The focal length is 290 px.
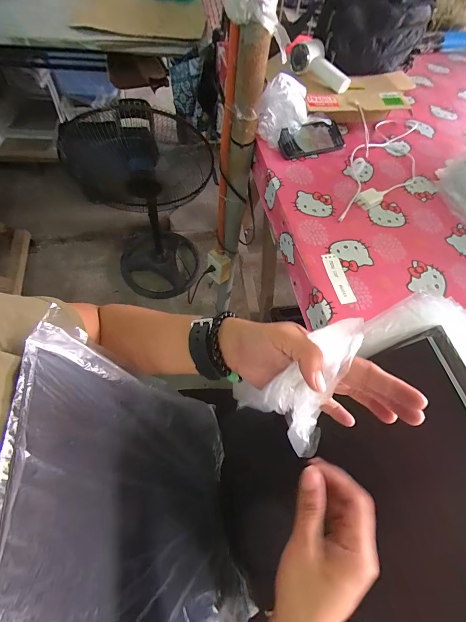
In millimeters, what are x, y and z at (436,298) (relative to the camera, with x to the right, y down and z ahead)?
(235, -14, 338)

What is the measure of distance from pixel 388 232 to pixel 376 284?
0.144m

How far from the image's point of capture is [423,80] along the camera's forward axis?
3.031 ft

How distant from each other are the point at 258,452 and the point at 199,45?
1.506m

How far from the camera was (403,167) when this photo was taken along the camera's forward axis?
2.313 feet

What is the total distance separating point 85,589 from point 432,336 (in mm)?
382

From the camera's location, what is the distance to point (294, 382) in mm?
239

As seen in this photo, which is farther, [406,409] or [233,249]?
[233,249]

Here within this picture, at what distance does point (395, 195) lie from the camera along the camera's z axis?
646 millimetres

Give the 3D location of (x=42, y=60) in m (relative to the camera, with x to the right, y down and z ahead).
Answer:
(-0.800, -1.049, 1.225)

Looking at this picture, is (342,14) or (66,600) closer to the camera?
(66,600)

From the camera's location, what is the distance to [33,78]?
4.762 ft

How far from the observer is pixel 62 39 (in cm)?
112.7

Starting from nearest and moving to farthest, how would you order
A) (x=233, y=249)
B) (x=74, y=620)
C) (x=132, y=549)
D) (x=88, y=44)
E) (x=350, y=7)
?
(x=74, y=620), (x=132, y=549), (x=350, y=7), (x=233, y=249), (x=88, y=44)

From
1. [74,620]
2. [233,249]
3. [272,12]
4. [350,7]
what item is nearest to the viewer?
[74,620]

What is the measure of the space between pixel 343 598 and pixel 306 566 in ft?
0.093

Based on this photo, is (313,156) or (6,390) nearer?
(6,390)

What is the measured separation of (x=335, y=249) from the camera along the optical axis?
0.561m

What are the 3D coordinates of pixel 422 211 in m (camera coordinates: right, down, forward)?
(0.411, -0.214, 0.632)

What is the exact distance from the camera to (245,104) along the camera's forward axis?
610mm

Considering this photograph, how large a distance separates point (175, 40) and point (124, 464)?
5.131 ft

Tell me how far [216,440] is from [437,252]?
54.7cm

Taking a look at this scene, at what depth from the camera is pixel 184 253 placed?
1509 mm
